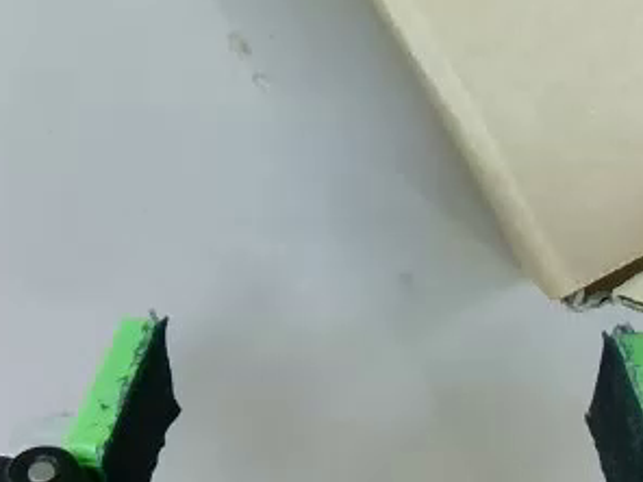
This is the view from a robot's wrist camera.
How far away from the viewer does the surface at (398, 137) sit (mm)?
It's 242 mm away.
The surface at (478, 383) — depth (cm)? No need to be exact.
Roughly 24 cm.
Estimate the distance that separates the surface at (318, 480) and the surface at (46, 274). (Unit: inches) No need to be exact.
~4 in
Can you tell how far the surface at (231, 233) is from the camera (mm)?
The surface at (231, 233) sits about 250 mm away.
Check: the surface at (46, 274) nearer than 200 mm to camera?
No.
